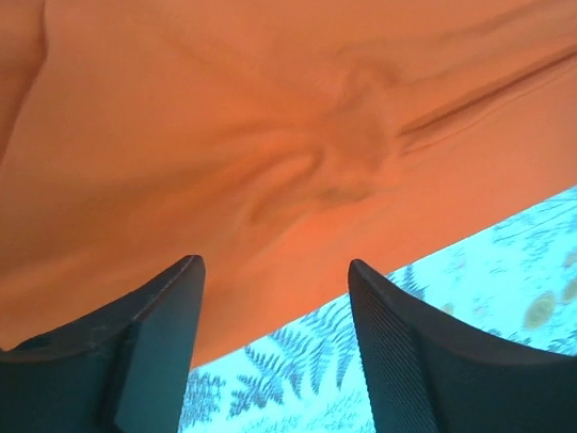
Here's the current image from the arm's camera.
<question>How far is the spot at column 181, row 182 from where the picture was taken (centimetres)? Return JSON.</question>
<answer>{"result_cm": 20.0}</answer>
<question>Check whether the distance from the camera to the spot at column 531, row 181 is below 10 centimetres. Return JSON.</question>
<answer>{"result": false}</answer>
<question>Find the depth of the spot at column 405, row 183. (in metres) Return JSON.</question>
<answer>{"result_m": 0.257}</answer>
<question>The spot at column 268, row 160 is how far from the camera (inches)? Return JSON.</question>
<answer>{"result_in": 8.3}</answer>
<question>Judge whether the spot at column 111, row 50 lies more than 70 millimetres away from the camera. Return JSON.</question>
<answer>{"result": true}</answer>
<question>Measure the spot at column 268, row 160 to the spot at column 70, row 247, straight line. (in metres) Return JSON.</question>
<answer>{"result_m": 0.101}</answer>
